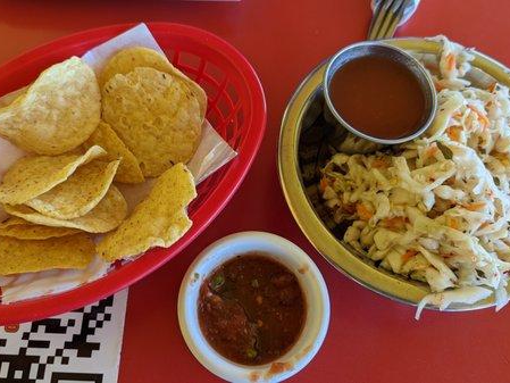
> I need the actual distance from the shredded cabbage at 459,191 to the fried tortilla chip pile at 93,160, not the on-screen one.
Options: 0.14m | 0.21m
0.21m
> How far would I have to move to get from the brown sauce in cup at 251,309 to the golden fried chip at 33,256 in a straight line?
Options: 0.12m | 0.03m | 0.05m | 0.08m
0.12m
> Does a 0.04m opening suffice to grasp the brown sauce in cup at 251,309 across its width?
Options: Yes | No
No
